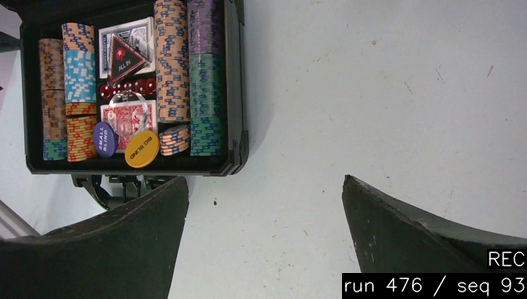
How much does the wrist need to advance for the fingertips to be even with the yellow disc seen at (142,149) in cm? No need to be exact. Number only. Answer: 12
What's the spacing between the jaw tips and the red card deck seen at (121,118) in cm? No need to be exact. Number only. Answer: 27
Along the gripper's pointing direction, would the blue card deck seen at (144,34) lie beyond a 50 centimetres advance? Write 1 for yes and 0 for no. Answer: 0
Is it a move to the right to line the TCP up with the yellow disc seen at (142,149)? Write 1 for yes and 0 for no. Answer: 0
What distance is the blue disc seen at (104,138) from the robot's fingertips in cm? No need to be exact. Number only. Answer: 28
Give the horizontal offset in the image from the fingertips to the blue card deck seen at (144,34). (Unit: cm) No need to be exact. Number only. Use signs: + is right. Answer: -15
